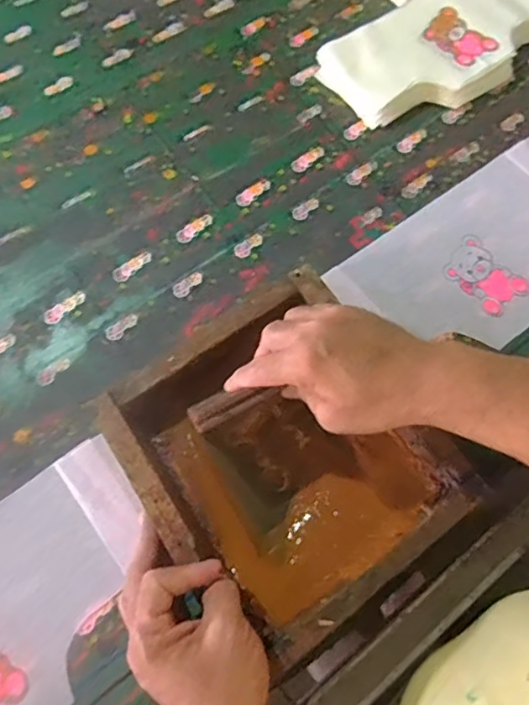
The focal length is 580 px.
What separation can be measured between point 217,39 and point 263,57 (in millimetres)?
66

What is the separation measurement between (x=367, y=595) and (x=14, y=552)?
292mm

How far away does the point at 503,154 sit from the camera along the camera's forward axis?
63.7 centimetres

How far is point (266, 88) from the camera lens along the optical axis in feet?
2.260

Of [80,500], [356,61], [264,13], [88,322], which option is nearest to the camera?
[80,500]

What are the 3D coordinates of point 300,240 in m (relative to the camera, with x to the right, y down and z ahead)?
(0.039, -0.120, 0.608)

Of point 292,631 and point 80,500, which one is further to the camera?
point 80,500

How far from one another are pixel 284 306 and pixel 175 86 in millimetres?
348

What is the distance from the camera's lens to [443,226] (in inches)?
23.77

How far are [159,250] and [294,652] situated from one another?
39.3cm

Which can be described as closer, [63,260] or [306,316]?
[306,316]

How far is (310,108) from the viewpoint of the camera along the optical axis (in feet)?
2.207

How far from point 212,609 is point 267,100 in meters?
0.550

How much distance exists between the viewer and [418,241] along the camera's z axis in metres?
0.598

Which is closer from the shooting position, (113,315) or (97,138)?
(113,315)

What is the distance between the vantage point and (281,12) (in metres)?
0.726

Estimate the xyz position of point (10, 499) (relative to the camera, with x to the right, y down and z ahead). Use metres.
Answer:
(-0.217, 0.126, 0.525)

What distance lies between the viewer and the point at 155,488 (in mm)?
480

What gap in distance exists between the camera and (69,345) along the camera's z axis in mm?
574

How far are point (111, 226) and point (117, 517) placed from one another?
0.296 metres

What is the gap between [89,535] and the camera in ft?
1.677

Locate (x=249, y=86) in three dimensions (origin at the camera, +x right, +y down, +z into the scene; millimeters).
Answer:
(-17, -325, 691)

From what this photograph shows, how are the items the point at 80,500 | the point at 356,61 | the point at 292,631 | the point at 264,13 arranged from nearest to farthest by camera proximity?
the point at 292,631 → the point at 80,500 → the point at 356,61 → the point at 264,13
